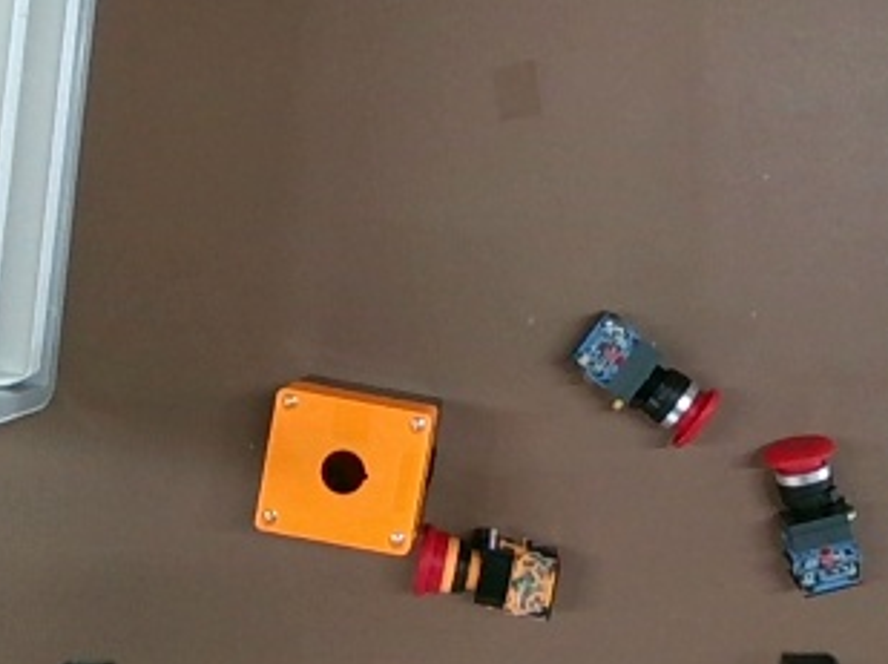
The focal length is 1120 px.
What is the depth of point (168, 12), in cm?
60.6
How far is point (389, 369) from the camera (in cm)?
60.7
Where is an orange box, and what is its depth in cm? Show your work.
Position in the image: (349, 464)
Edge pixels: (265, 453), (427, 480)
Apparent span = √((427 − 265)² + (480 − 453)²) = 164 px
Actual span ≈ 8.0 cm
Distance from the camera = focal length × actual span / apparent span = 1120 × 8.0 / 164 = 54.6 cm
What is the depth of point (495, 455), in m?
0.61
